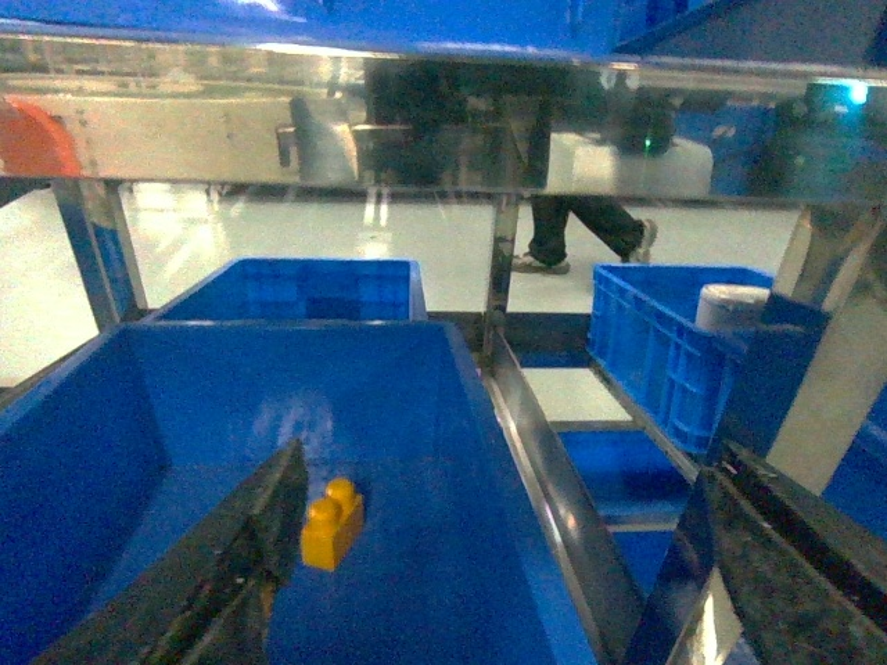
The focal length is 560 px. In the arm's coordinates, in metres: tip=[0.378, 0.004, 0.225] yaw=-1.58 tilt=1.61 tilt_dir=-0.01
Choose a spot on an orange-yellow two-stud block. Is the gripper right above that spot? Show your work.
Orange-yellow two-stud block: at (333, 522)
Where the gripper would land: below the picture
Offset right in the picture ≈ -0.099 m
Offset up in the picture ≈ 0.275 m
Picture right, in the arm's axes = (cos(yaw), sin(yaw)) = (cos(-1.58), sin(-1.58)) = (-0.009, -1.000)
Picture up, in the arm's axes = (-sin(yaw), cos(yaw)) = (1.000, -0.009)
Move = offset right × picture right + offset up × picture up = -0.099 × (-0.009, -1.000) + 0.275 × (1.000, -0.009) = (0.276, 0.097) m
New position = tip + move = (0.378, 0.004) + (0.276, 0.097) = (0.654, 0.101) m
Length of the move = √(0.276² + 0.097²) = 0.293 m
Lined up (within 0.02 m)? 0.293 ≥ 0.02, so no
